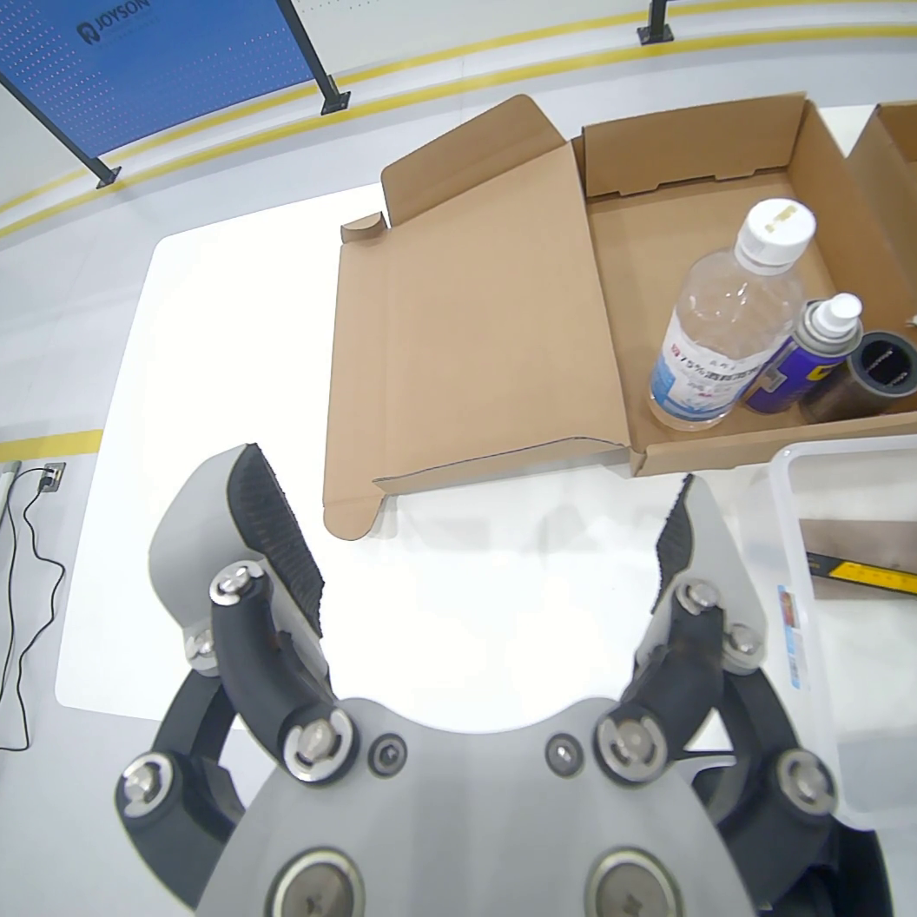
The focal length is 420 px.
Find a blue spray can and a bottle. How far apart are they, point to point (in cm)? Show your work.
Blue spray can: at (827, 329), depth: about 24.4 cm
Bottle: at (742, 297), depth: about 21.2 cm
Offset in the image plane: about 7.5 cm
Depth offset = 24.4 - 21.2 = 3.2 cm
Straight-line distance = sqrt(offset in the image plane^2 + depth offset^2) = sqrt(7.5^2 + 3.2^2) = 8.2 cm
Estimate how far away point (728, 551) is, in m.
0.10
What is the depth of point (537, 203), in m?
0.37
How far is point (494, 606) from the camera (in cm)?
33.7
